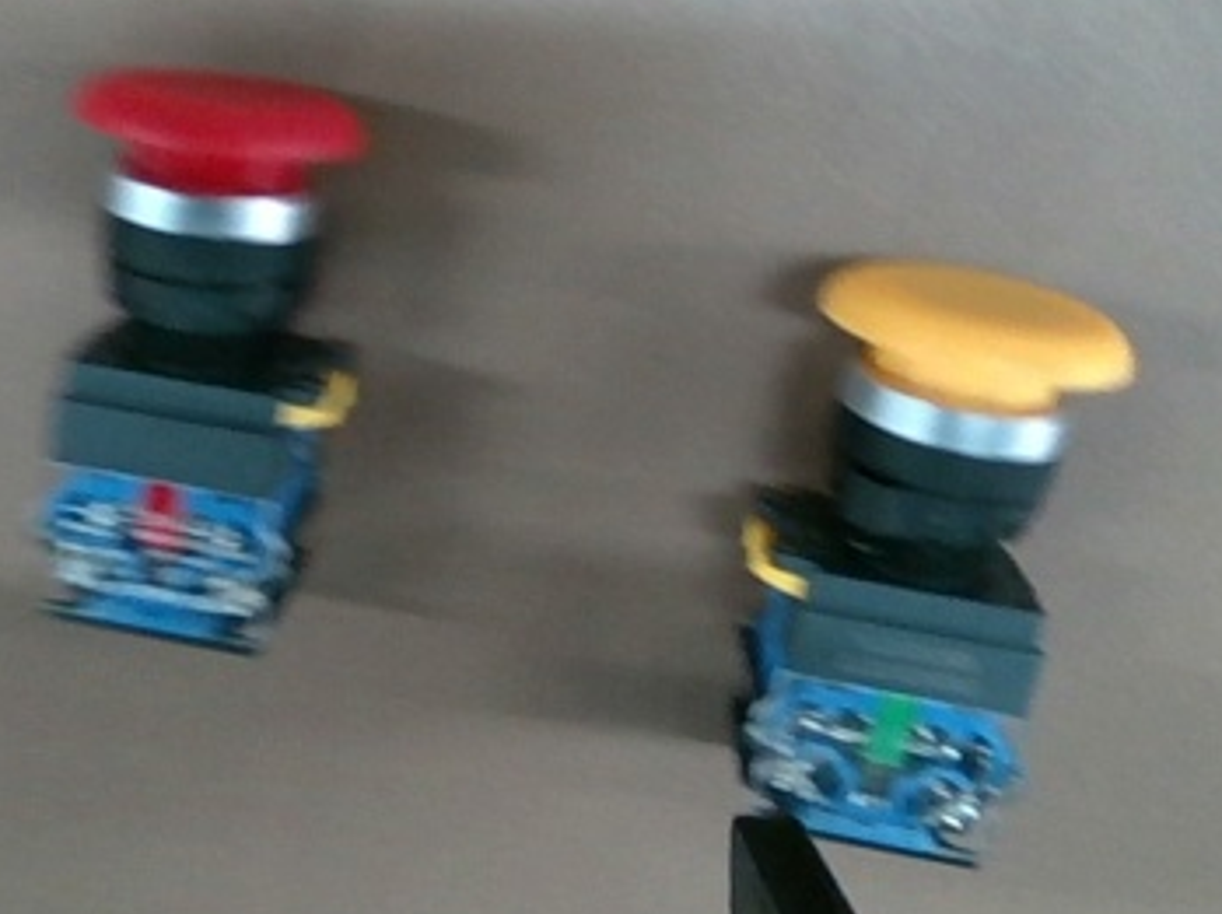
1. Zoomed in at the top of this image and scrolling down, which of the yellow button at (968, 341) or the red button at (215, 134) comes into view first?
The red button.
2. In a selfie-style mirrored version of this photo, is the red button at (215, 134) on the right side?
Yes.
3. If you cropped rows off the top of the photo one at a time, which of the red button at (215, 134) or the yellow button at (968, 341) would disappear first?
The red button.
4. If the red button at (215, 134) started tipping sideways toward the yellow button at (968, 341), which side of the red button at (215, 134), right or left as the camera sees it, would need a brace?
Right.
